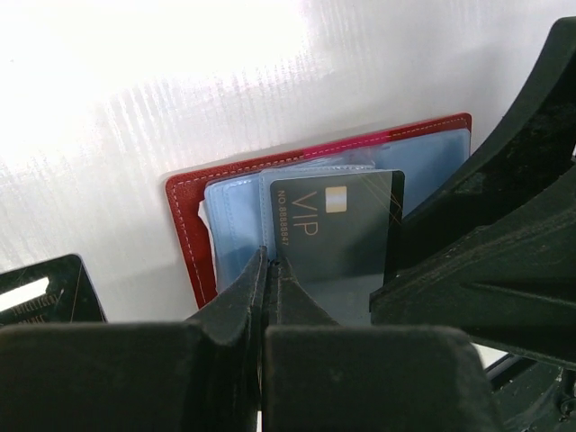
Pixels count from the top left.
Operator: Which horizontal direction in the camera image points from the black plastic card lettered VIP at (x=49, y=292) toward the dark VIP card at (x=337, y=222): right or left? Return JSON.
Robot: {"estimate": "right"}
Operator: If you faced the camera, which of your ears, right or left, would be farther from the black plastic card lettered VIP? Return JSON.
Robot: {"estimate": "left"}
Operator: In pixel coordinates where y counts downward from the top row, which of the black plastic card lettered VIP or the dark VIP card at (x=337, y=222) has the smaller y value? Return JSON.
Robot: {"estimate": "the dark VIP card"}
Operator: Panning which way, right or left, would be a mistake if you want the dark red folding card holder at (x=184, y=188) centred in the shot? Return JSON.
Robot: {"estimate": "right"}
